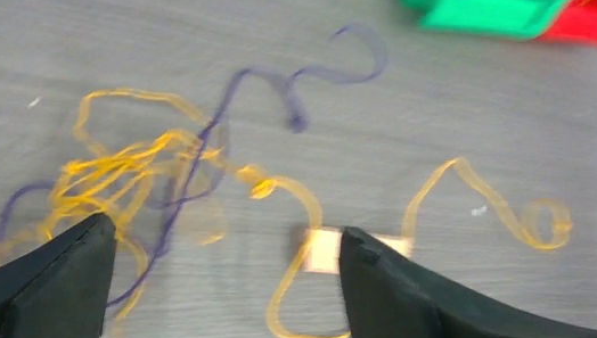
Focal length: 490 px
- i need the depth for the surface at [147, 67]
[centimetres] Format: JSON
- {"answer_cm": 25.5}
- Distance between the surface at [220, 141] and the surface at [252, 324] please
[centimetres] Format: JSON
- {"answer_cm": 10.4}
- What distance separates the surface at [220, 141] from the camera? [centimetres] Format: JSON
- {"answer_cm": 27.5}
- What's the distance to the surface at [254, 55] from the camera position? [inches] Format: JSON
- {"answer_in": 11.6}
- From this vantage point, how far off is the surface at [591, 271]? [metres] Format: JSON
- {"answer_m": 0.461}
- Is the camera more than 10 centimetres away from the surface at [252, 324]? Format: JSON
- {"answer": true}
